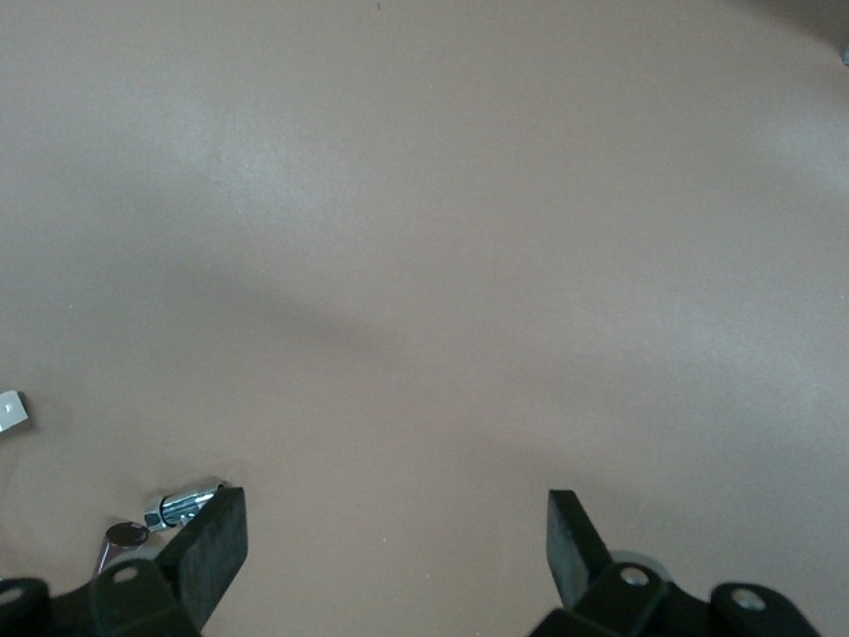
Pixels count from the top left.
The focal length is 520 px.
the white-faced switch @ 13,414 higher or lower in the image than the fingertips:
Higher
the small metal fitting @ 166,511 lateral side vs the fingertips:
Left
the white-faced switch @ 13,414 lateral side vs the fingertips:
Left
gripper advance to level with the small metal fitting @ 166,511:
0.207 m
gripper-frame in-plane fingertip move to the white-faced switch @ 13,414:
Left by 0.311 m, down by 0.028 m
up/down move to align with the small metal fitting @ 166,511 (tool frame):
Down by 0.096 m
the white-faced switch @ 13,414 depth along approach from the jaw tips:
0.228 m
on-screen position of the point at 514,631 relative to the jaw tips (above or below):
Below
